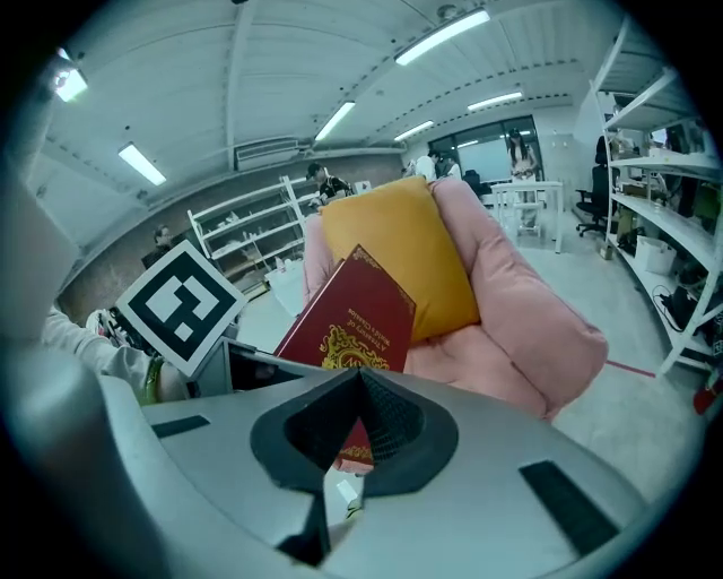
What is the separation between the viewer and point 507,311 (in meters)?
0.300

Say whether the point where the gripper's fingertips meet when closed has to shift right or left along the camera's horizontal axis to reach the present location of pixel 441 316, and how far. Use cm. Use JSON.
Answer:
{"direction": "right", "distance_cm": 21.2}

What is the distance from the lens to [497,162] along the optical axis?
10.327ft

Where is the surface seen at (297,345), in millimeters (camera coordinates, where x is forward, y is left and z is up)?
(162, 65, -58)

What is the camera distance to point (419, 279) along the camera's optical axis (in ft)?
1.364

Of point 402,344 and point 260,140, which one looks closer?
point 402,344

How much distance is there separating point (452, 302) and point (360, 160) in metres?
5.183

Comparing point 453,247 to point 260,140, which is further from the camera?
point 260,140

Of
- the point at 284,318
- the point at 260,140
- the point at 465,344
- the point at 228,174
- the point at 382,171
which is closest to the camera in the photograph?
the point at 465,344

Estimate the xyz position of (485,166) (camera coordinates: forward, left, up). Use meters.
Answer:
(3.453, -3.337, 3.290)

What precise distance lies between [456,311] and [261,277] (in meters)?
3.440

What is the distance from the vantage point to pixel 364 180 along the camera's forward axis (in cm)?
429.6

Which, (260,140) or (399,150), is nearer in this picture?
(260,140)

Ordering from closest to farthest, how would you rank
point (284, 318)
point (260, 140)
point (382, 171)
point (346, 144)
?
point (284, 318), point (260, 140), point (346, 144), point (382, 171)

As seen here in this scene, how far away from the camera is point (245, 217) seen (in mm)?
2797

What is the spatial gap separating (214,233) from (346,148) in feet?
12.107

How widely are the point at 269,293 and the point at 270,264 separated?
732mm

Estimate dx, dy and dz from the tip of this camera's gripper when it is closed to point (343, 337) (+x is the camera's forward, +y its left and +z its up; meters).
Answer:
(0.091, 0.015, -0.006)

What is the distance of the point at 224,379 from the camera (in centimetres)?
7.7

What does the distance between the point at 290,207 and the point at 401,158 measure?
4188 mm

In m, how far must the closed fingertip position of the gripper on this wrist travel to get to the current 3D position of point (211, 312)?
0.094

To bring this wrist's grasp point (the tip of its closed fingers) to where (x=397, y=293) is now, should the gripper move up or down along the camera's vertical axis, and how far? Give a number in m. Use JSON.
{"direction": "up", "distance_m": 0.044}

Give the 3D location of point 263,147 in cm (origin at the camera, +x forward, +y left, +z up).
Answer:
(238.6, 183.7, 262.2)

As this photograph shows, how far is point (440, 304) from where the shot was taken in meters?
0.412

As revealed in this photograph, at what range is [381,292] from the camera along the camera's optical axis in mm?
265

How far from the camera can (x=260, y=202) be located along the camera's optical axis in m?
2.991

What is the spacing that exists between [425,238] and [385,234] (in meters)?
0.105
